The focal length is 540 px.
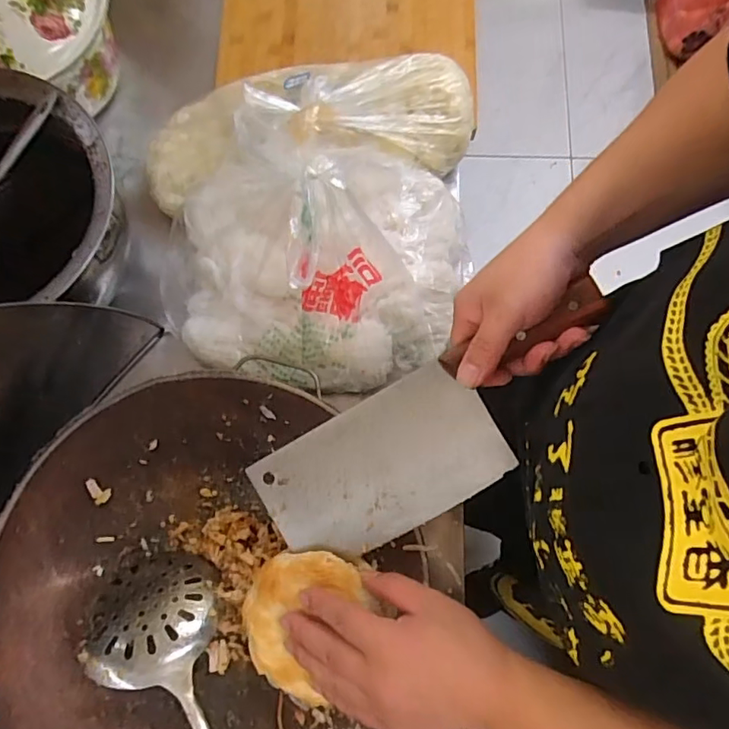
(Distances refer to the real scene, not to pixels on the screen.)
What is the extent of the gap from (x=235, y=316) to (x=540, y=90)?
4.748 feet

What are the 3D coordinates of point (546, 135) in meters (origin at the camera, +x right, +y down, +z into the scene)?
(0.548, -0.686, 1.633)

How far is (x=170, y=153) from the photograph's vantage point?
1.834 ft

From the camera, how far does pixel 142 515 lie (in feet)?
1.612

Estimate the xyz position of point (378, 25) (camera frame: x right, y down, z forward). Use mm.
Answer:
(17, -389, 632)

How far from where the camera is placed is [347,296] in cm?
47.9

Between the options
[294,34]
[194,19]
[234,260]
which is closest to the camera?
[234,260]

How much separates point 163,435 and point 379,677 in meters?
0.276

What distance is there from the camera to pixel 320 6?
2.050ft

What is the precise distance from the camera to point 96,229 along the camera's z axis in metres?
0.475

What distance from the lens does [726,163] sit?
0.342 m

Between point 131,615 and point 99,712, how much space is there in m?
0.094

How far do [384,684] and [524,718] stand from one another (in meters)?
0.088

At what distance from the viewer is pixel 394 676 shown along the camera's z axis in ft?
1.141

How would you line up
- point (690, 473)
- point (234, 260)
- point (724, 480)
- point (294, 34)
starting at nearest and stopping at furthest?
point (724, 480) → point (690, 473) → point (234, 260) → point (294, 34)

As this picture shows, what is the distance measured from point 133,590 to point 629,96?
63.53 inches

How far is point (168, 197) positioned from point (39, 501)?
0.317 metres

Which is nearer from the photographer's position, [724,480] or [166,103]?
[724,480]

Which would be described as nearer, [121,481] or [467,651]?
[467,651]

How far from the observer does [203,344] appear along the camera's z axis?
0.540 m

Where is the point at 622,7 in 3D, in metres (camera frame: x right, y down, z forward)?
(0.761, -1.054, 1.608)

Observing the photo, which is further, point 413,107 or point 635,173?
point 413,107

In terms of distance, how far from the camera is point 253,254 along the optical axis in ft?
1.720
